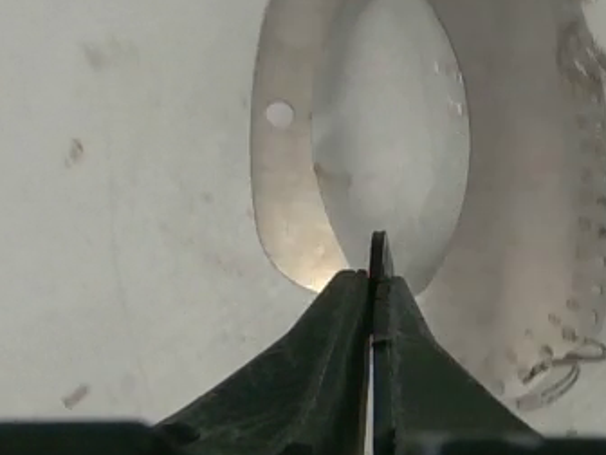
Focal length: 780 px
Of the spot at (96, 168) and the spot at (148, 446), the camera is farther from the spot at (96, 168).
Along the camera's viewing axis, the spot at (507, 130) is 0.268 m out.
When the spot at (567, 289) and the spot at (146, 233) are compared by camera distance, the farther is the spot at (146, 233).
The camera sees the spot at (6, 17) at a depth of 0.310 m.
